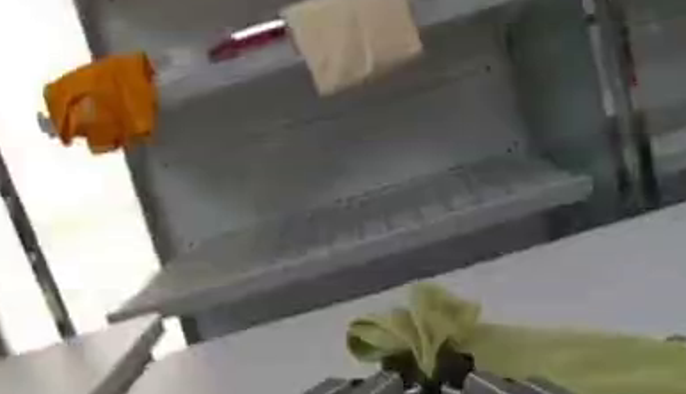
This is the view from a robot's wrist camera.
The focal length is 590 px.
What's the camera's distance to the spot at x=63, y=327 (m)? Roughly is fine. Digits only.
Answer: 1.0
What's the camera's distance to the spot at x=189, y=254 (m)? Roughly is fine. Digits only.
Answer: 1.4
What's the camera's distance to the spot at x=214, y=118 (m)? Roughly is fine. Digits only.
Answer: 1.4
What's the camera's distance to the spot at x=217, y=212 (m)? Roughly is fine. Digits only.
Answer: 1.4
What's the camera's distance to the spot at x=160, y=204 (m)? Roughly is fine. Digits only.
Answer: 1.4
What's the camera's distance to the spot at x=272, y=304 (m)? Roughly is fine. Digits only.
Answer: 1.4
